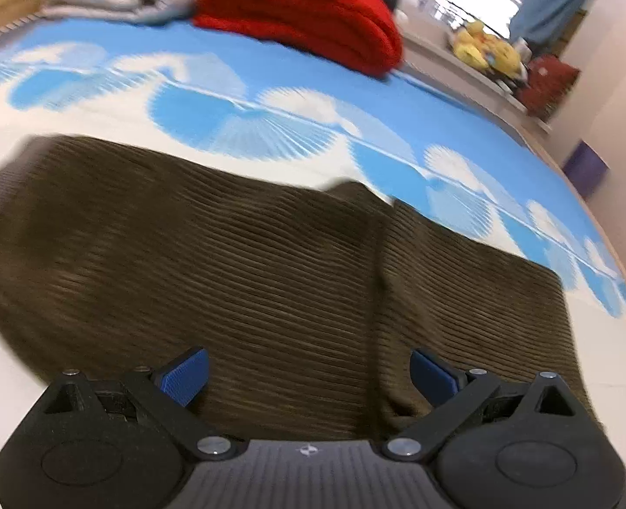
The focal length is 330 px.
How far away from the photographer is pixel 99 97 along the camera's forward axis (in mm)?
332

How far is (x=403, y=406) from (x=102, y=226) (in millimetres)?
238

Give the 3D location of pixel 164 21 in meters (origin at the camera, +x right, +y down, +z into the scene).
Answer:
(-0.395, -0.636, 0.633)

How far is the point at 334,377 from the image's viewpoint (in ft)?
0.68

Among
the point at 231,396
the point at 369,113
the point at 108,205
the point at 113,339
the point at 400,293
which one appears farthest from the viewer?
the point at 369,113

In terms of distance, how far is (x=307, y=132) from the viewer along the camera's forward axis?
435 millimetres

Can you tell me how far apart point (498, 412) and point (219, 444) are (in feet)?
0.26

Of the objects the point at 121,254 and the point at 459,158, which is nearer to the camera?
the point at 121,254

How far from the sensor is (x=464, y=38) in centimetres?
110.8

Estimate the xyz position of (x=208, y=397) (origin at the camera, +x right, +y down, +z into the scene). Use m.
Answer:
(-0.061, 0.082, 0.166)

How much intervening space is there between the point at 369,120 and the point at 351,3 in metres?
0.36

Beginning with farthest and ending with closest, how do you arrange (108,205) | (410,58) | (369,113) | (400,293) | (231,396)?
(410,58) > (369,113) > (400,293) > (108,205) > (231,396)

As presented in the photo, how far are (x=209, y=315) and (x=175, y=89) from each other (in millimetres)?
370

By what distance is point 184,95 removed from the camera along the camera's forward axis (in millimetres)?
395

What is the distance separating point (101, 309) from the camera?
0.519 ft

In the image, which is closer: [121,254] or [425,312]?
[121,254]

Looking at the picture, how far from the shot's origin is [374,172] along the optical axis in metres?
0.42

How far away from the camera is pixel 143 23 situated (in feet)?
1.93

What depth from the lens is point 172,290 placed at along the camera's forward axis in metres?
0.20

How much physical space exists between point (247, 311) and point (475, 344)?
0.648 feet

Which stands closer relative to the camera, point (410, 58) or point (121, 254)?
point (121, 254)

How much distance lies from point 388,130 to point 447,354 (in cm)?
43.9

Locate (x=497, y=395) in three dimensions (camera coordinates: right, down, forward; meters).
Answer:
(0.056, 0.041, 0.079)
